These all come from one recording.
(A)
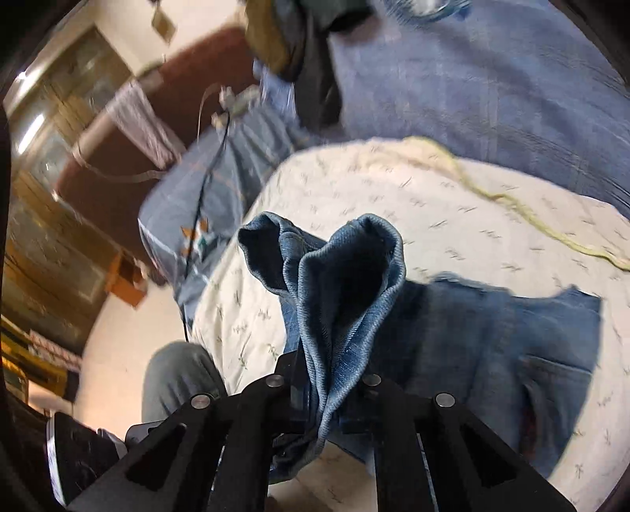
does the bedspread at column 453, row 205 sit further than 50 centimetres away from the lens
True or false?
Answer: False.
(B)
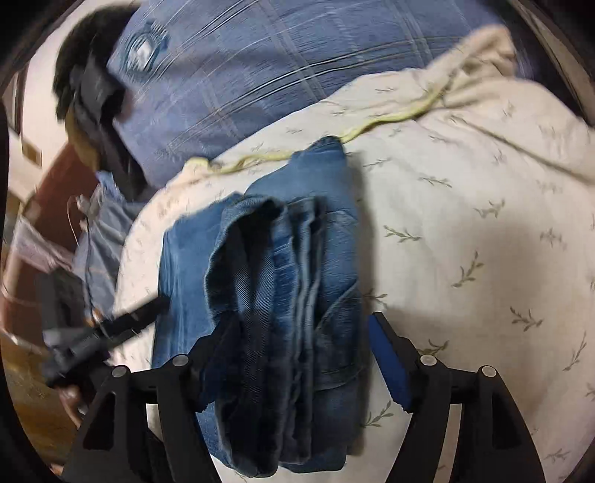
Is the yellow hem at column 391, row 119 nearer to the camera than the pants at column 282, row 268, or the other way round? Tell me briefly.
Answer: The pants, by the look of it.
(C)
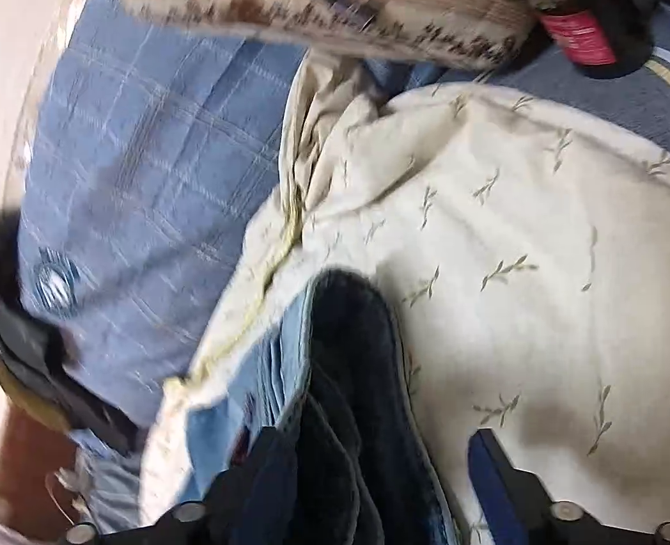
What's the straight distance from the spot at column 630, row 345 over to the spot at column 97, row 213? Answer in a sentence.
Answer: I get 59 centimetres.
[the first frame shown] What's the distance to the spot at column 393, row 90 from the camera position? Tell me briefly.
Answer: Roughly 33 centimetres from the viewpoint.
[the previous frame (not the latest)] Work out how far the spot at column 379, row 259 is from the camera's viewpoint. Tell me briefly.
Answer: Depth: 15 centimetres.
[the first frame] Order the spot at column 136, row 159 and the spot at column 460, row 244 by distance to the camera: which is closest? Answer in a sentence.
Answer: The closer one is the spot at column 460, row 244.
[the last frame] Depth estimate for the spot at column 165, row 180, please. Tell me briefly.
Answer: About 45 centimetres from the camera.
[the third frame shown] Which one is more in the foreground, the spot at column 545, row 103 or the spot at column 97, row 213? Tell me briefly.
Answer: Looks like the spot at column 545, row 103.
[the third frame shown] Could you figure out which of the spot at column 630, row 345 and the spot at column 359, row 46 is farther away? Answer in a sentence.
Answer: The spot at column 359, row 46 is deeper.
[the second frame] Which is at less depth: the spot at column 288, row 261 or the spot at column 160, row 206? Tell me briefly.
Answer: Closer: the spot at column 288, row 261
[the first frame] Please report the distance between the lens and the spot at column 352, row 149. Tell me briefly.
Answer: 42 centimetres from the camera.
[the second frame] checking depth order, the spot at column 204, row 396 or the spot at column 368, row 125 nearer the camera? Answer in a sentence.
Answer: The spot at column 204, row 396 is the nearer one.
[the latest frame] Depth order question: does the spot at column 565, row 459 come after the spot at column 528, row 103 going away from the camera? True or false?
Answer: False.
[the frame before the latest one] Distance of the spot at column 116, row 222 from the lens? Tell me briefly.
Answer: Roughly 52 centimetres from the viewpoint.
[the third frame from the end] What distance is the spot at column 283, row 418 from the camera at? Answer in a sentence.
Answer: It's roughly 6 centimetres from the lens.
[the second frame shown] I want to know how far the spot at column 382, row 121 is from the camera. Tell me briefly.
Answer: Approximately 20 centimetres.
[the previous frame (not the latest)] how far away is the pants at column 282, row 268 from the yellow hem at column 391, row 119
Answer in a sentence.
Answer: The distance is about 20 centimetres.
